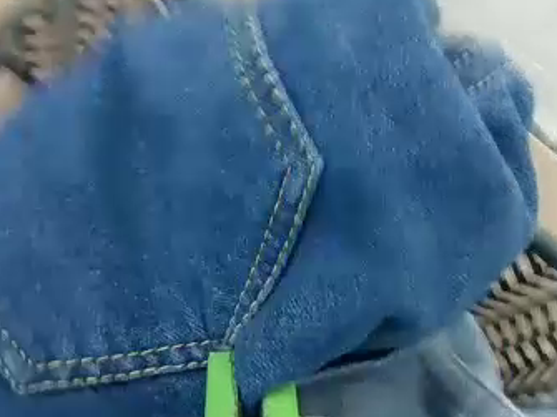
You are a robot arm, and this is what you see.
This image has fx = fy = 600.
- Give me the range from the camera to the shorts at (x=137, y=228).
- About 13.6 cm from the camera.
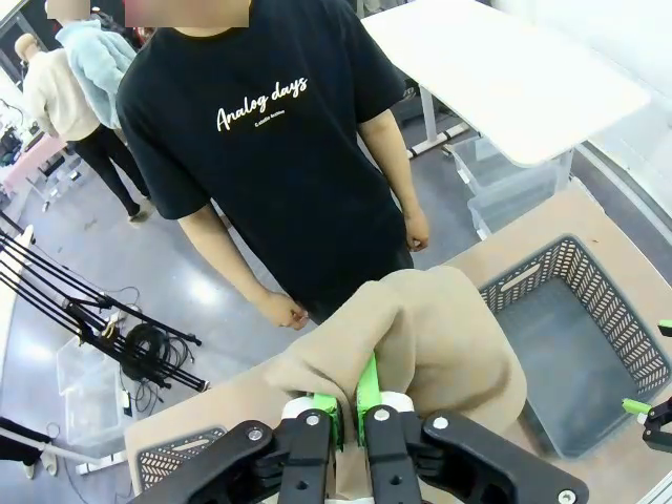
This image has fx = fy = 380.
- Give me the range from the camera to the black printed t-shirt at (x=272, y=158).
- About 55.8 cm from the camera.
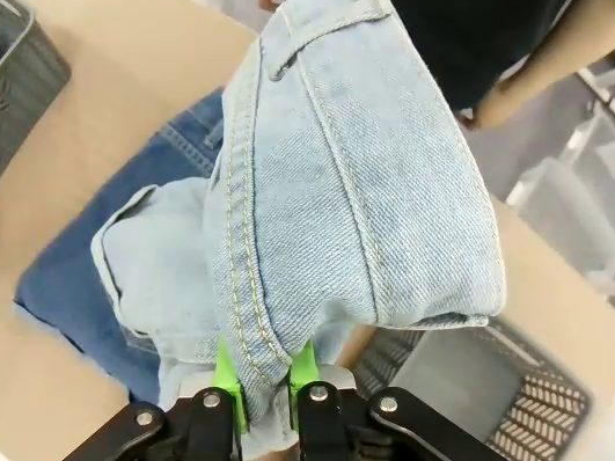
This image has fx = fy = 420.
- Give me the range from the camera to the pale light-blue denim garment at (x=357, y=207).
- About 11.2 cm from the camera.
